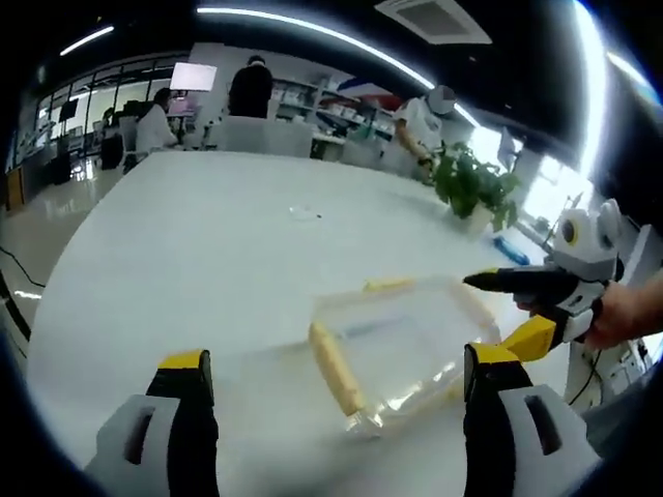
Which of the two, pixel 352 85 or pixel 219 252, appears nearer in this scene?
pixel 219 252

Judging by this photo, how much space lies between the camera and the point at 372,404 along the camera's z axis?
15.2 centimetres

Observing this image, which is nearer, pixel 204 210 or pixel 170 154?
pixel 204 210

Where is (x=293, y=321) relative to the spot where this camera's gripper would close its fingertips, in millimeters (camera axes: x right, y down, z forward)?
(-43, 25, 90)

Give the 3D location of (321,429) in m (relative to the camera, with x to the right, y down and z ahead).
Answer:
(-0.013, 0.140, 0.127)

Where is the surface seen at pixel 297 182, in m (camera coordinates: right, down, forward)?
(-0.117, -0.190, 0.609)

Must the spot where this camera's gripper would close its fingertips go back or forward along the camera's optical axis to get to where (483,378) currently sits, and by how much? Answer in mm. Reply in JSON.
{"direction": "back", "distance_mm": 60}

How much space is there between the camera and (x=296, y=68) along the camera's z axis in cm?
378.5

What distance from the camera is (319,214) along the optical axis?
0.454m

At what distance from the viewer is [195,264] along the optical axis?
0.767ft

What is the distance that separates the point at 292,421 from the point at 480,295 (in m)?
0.390

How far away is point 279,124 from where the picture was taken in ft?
2.842

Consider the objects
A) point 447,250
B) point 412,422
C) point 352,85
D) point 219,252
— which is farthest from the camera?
point 352,85

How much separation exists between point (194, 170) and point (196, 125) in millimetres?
4038

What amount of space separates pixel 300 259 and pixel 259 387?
0.628ft

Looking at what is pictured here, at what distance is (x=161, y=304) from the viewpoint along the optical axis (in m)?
0.168

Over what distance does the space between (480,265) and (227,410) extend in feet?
1.912

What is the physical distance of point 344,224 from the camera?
17.53 inches

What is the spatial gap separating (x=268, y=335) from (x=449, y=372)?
0.197 m

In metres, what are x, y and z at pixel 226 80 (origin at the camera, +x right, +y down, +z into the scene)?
(-2.272, -3.415, 3.033)

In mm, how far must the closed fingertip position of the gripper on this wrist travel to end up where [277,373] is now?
83

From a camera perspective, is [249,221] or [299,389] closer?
[299,389]

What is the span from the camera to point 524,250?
2.811 feet

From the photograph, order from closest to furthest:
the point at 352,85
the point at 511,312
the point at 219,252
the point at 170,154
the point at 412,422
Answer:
1. the point at 412,422
2. the point at 219,252
3. the point at 511,312
4. the point at 170,154
5. the point at 352,85

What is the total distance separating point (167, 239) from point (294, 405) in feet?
0.913

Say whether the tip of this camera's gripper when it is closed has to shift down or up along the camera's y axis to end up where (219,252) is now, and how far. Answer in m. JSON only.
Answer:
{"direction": "up", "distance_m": 0.045}

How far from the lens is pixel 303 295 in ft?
0.821
